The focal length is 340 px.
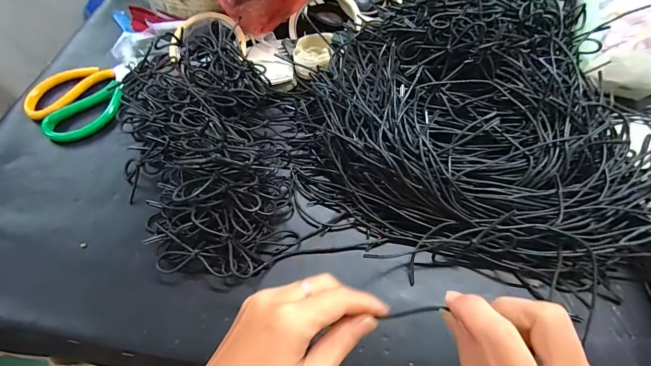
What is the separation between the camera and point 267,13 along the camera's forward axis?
1.355ft

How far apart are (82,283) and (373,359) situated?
0.265 metres

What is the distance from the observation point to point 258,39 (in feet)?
1.402

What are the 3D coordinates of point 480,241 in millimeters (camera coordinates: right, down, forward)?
(135, 51, 295)

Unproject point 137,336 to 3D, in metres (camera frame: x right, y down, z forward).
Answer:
(-0.162, 0.132, 0.291)

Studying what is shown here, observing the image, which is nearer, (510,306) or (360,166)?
(510,306)

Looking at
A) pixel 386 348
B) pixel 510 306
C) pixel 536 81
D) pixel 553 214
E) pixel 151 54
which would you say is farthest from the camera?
pixel 151 54

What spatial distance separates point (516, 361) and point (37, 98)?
0.527 m

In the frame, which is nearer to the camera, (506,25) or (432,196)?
(432,196)

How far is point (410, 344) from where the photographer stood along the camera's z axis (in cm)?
27.2

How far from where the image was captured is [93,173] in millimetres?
356

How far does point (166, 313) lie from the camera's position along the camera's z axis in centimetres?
29.9

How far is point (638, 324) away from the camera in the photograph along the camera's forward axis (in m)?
0.281

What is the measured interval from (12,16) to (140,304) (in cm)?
135.5

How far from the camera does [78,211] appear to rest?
0.334 metres

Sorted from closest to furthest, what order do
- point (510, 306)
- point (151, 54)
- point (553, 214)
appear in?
point (510, 306) → point (553, 214) → point (151, 54)

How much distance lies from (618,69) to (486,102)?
161 millimetres

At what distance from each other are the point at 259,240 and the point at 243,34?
10.55 inches

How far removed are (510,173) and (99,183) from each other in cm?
40.4

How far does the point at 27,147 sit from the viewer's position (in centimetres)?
36.8

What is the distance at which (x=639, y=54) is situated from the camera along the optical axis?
1.157ft

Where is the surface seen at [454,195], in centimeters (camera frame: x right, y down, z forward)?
(11.4, 1.1, 30.1)

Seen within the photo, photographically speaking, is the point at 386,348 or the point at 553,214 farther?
the point at 553,214
